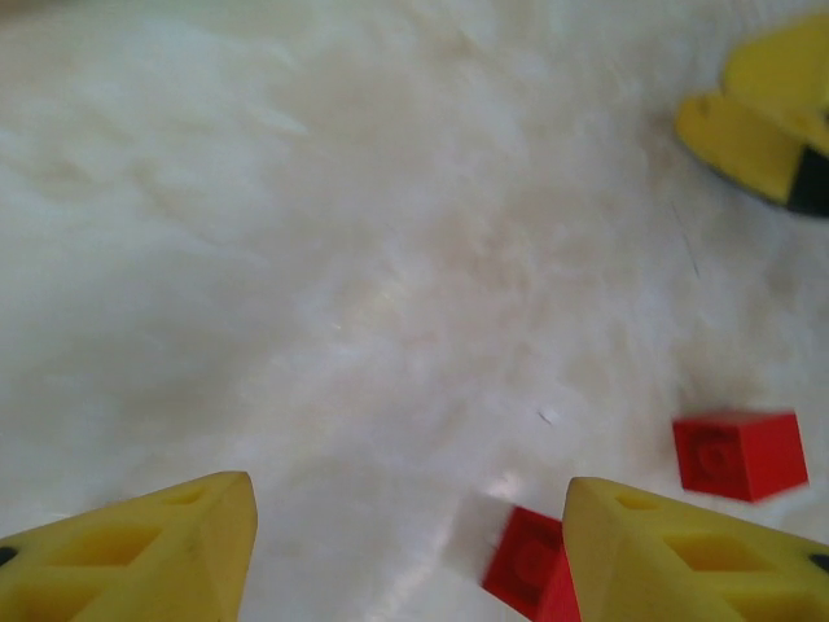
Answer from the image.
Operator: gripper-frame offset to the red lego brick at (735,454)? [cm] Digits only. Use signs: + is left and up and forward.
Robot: (-13, -7, 9)
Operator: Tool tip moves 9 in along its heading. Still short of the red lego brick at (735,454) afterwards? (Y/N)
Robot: N
